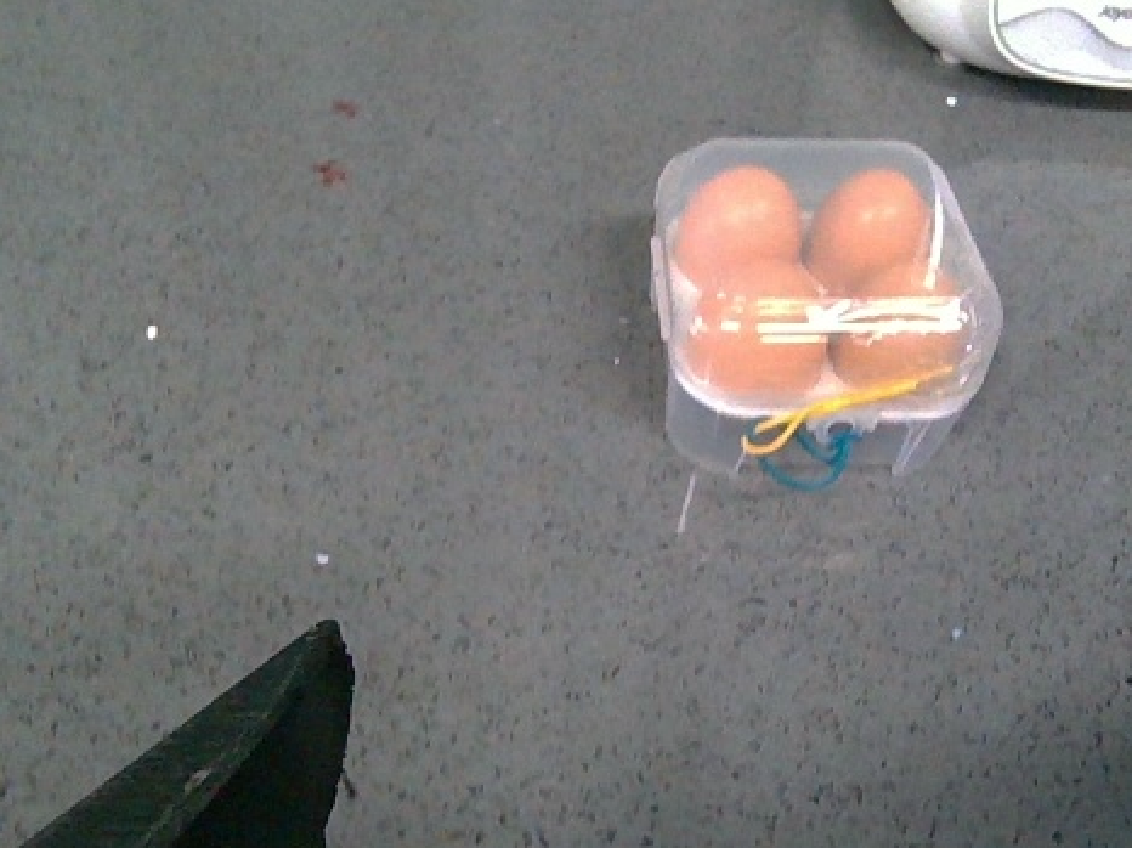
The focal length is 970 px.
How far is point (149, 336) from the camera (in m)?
0.32
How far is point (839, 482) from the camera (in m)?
0.31
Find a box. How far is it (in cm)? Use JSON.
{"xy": [829, 307], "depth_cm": 27.4}
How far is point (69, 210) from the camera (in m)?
0.35
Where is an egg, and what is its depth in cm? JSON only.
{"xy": [870, 224], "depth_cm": 30.1}
